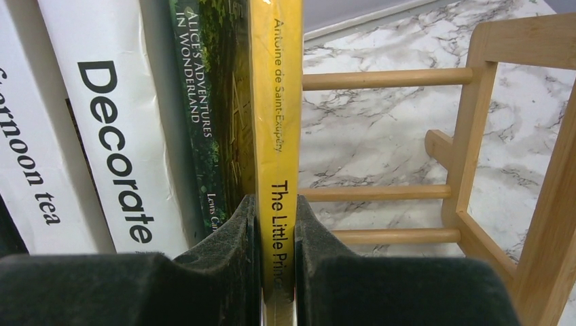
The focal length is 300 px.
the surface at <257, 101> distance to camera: 8.3 cm
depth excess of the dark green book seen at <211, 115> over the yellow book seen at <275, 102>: 4.8 cm
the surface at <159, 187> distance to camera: 13.4 cm
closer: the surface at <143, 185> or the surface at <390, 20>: the surface at <143, 185>
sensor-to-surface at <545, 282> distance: 18.3 cm
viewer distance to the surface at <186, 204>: 14.3 cm
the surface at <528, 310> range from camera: 19.8 cm
